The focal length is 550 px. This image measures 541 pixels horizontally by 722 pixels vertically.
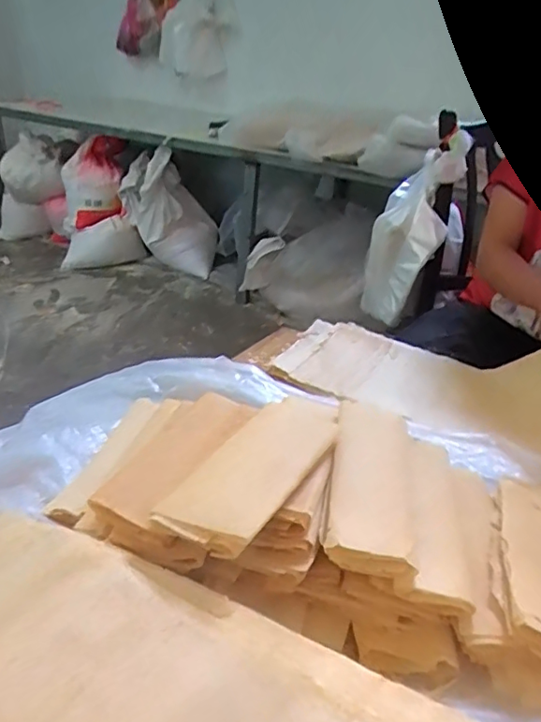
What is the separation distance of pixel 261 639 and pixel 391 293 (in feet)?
3.690

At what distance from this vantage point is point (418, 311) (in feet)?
4.971

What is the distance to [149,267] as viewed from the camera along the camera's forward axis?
9.085ft

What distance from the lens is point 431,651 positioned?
574 millimetres

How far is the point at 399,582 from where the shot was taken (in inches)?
22.99

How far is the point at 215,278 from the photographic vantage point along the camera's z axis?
2.709m

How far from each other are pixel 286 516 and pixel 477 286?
2.712 ft

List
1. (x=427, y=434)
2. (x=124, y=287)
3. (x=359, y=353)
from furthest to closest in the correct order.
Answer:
(x=124, y=287) → (x=359, y=353) → (x=427, y=434)

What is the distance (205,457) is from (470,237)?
1.096m

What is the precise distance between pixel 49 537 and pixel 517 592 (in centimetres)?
49.9

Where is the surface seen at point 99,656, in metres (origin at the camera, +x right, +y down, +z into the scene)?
(-0.144, 0.249, 0.467)

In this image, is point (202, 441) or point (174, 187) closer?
point (202, 441)

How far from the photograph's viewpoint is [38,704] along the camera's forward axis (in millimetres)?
426

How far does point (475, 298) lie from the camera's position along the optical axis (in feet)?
4.068

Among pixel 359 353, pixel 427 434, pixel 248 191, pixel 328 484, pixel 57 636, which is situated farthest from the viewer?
pixel 248 191

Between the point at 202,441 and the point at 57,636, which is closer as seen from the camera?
the point at 57,636

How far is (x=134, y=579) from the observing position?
534mm

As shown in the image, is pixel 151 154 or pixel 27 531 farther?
pixel 151 154

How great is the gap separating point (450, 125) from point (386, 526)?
1096mm

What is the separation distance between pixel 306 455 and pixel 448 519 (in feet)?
0.652

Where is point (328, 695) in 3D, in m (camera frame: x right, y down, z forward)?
(0.048, 0.274, 0.454)

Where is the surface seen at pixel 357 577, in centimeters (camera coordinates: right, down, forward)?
(9.7, 24.2, 61.8)

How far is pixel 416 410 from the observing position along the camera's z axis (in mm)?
1010
